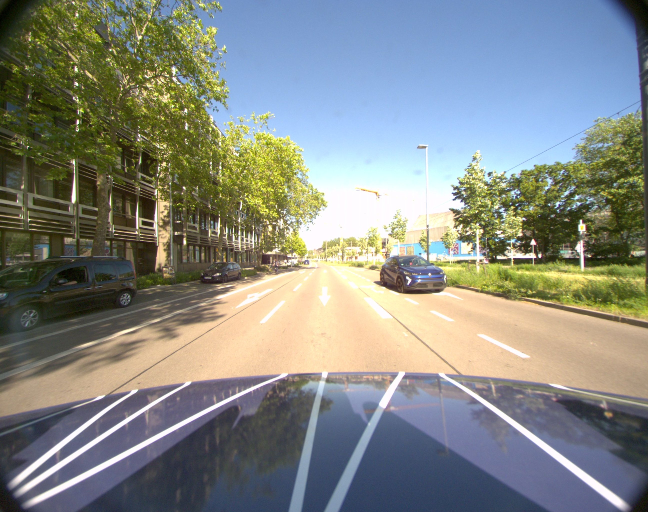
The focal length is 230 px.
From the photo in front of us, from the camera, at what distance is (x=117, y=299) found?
801cm

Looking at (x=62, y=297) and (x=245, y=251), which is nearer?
(x=62, y=297)

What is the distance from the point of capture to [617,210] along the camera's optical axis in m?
25.6

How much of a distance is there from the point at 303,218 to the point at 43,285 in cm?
2586

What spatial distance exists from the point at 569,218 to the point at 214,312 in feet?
155

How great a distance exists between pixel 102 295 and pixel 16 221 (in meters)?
11.7

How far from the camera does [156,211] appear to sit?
21918mm

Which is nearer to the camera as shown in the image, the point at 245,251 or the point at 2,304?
the point at 2,304

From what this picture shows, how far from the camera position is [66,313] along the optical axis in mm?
6438

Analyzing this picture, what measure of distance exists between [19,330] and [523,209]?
50201 mm

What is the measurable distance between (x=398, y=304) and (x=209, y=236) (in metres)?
25.9

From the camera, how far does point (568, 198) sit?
1385 inches

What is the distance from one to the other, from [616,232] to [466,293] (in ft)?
129

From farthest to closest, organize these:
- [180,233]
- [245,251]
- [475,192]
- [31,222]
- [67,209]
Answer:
[245,251] → [180,233] → [67,209] → [31,222] → [475,192]

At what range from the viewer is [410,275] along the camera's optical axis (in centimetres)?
964

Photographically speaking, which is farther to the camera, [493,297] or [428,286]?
[428,286]

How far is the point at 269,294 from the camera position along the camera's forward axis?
36.4ft

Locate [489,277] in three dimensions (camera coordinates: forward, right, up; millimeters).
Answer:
(10262, 7392, -843)

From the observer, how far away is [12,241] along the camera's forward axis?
14.2 m

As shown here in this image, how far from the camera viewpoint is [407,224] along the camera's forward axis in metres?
22.2

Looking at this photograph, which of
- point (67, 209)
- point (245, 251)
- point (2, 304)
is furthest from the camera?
point (245, 251)

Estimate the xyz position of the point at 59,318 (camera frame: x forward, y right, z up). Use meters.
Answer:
(6.26, -7.31, -1.65)

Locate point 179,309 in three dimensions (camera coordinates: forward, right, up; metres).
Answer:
(8.47, -5.45, -1.88)
